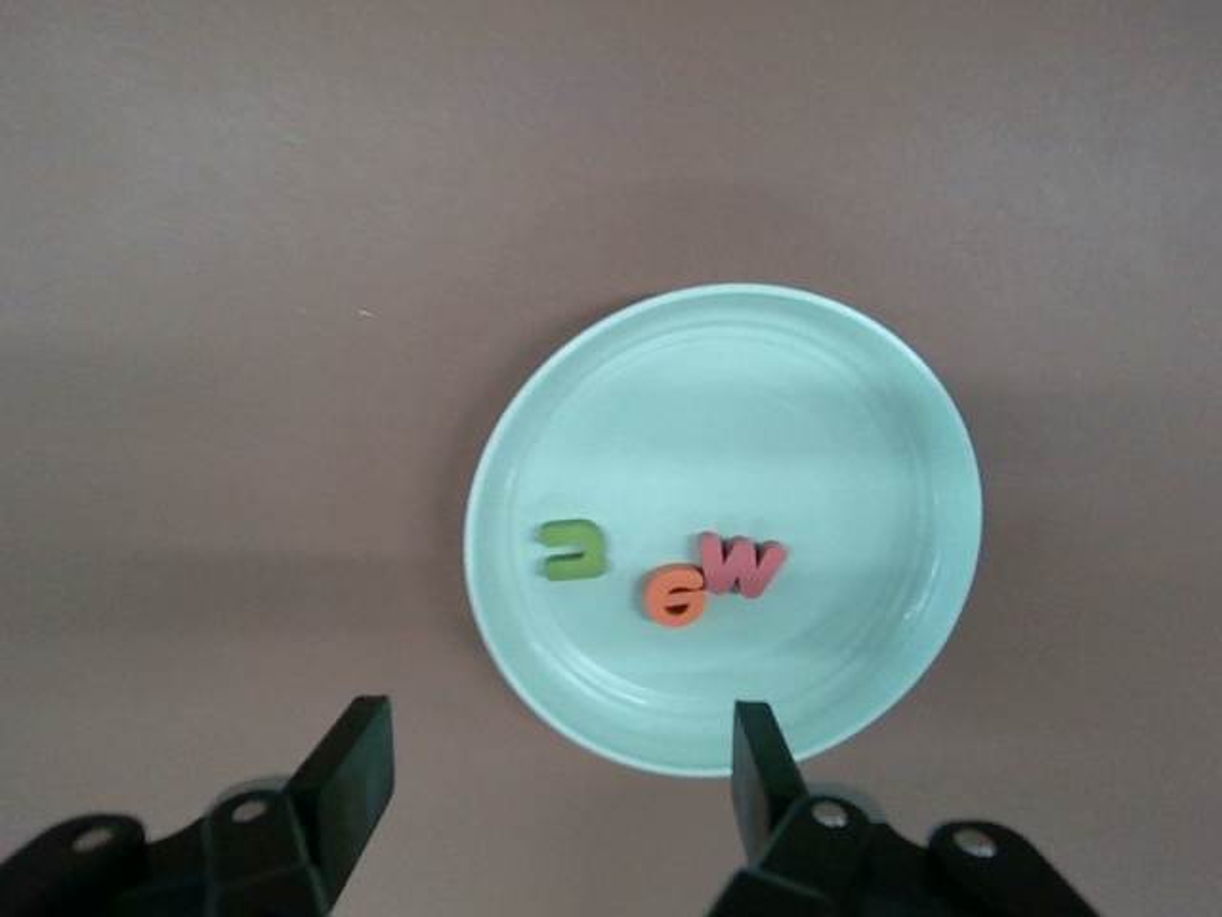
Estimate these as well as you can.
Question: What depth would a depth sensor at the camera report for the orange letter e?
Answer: Around 302 mm.

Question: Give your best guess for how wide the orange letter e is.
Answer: Around 26 mm.

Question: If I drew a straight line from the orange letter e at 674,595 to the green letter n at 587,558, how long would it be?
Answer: Around 39 mm.

